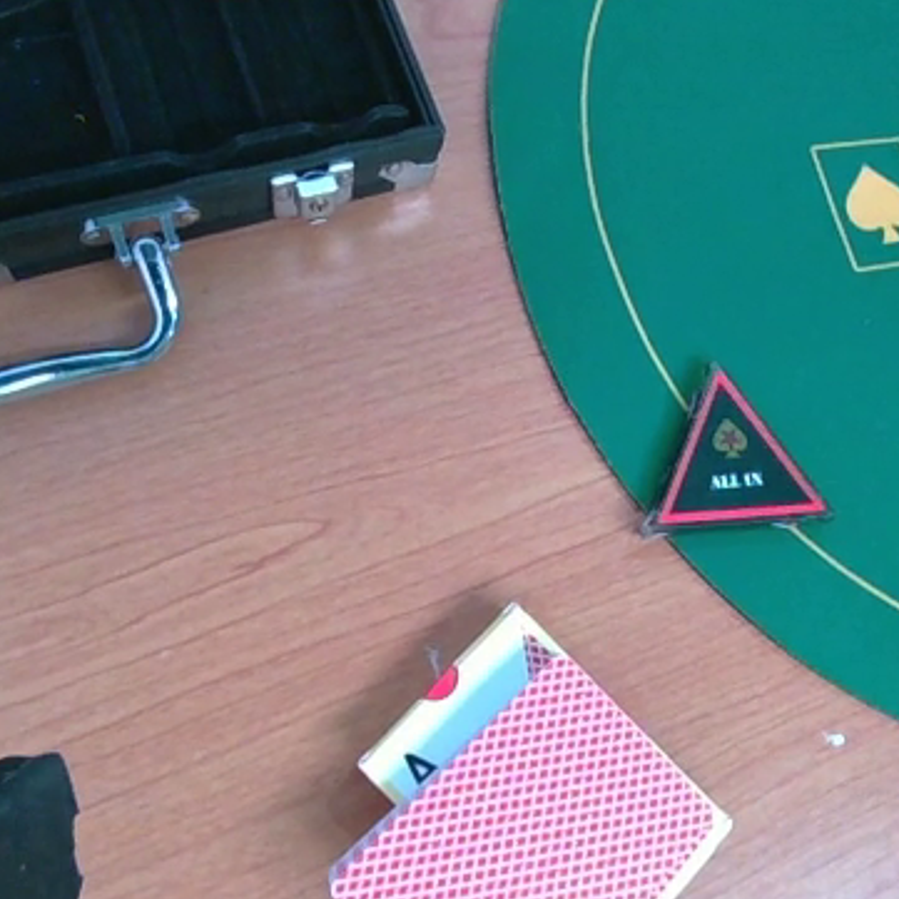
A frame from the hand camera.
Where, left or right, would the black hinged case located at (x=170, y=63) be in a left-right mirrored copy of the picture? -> Right.
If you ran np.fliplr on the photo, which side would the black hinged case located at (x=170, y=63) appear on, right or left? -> Right.
